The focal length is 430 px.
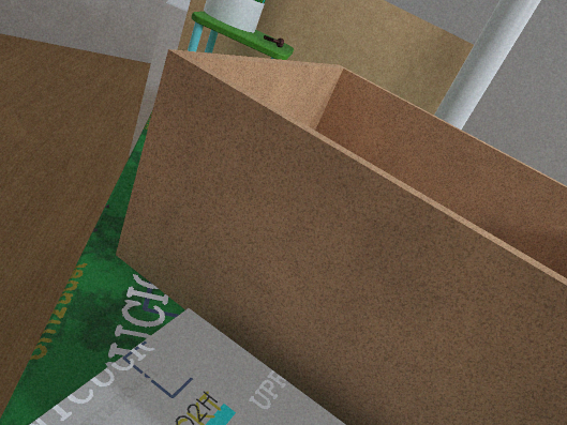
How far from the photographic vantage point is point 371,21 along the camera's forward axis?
3.285ft

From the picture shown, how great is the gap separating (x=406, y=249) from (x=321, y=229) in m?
0.05

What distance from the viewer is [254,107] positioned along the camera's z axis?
260 millimetres

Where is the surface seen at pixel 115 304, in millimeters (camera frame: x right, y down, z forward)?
(-120, 66, 312)

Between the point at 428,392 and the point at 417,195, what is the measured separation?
0.12 meters

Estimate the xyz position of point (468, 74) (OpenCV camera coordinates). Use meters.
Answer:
(0.275, -0.205, 0.641)

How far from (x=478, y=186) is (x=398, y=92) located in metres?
0.67

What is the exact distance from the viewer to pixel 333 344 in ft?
0.91

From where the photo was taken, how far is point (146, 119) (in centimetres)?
146.3

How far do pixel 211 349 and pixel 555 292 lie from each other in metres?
0.20

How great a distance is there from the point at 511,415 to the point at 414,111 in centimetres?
34.7

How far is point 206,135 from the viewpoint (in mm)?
282

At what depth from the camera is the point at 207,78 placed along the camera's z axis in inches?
10.63

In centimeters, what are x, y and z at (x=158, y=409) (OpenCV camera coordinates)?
(-6.6, 10.4, 22.8)

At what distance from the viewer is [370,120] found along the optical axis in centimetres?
52.1

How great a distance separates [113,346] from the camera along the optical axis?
0.28 metres

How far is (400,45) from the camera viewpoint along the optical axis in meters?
1.03
